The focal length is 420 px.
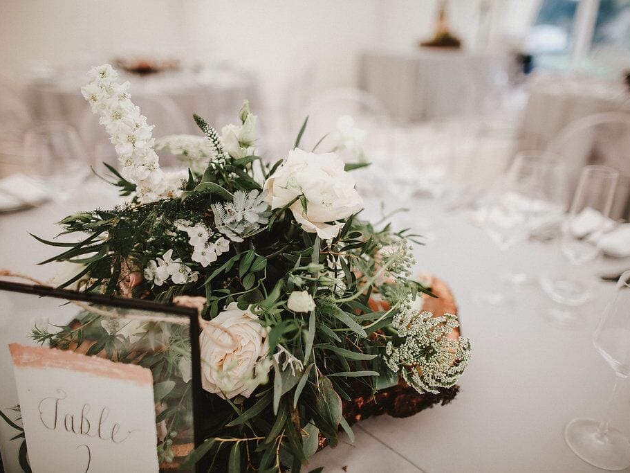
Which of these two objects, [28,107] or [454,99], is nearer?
[28,107]

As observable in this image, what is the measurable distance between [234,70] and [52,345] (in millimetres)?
3731

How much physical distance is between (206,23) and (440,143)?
5211mm

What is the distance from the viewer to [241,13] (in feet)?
19.6

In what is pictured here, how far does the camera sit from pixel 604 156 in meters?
2.44

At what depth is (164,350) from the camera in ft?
1.65

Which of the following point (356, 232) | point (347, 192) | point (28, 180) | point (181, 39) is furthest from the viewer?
point (181, 39)

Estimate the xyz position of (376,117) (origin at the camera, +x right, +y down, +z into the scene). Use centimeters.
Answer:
(69, -133, 471)

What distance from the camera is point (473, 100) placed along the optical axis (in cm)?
447

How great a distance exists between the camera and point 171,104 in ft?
9.32

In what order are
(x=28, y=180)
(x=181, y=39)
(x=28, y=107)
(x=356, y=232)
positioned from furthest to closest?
(x=181, y=39), (x=28, y=107), (x=28, y=180), (x=356, y=232)

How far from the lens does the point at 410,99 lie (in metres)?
5.71

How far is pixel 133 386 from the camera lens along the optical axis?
0.51 meters

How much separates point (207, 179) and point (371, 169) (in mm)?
969

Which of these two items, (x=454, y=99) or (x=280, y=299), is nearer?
(x=280, y=299)

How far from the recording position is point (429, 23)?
24.5ft

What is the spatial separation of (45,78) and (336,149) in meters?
3.33

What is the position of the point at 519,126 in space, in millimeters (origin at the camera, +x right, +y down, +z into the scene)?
(1857, -996, 3771)

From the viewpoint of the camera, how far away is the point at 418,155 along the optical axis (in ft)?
5.32

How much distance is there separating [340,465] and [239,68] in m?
3.83

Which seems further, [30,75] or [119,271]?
[30,75]

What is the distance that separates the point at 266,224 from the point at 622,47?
7633 mm

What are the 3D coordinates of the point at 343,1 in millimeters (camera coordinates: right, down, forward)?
(454, -3710, 6691)
